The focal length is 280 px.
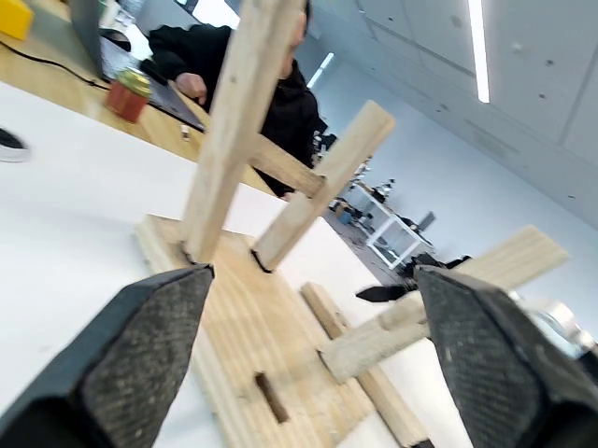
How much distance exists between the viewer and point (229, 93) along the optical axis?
19.0 cm

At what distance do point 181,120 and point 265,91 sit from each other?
63.4 centimetres

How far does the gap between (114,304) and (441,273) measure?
0.086m

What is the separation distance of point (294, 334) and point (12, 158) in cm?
29.9

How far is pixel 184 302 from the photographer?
0.261 feet

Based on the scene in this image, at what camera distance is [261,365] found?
0.705 feet

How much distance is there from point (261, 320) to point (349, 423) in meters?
0.113

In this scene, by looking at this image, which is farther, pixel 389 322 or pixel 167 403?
pixel 389 322

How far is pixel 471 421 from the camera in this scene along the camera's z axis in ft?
0.220

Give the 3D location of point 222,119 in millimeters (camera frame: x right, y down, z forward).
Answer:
(-59, -88, 197)

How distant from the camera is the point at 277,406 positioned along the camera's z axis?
197mm

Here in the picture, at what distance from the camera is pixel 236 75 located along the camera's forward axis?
0.184 meters

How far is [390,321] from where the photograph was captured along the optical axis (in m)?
0.259

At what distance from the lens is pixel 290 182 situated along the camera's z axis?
0.880 ft

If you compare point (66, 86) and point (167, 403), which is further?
point (66, 86)

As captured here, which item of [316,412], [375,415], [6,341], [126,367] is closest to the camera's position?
[126,367]

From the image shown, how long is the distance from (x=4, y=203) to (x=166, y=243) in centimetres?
11.6

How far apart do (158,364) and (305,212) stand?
251 mm

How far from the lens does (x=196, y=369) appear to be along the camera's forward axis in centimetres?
20.1

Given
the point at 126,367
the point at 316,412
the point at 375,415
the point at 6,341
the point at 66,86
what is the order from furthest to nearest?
the point at 66,86, the point at 375,415, the point at 316,412, the point at 6,341, the point at 126,367

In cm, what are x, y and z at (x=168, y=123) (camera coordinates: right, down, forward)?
(-30.5, -26.7, 62.5)

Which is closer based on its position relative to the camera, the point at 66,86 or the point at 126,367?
the point at 126,367

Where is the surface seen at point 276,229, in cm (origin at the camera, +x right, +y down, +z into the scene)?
(-3.5, -1.8, 32.3)
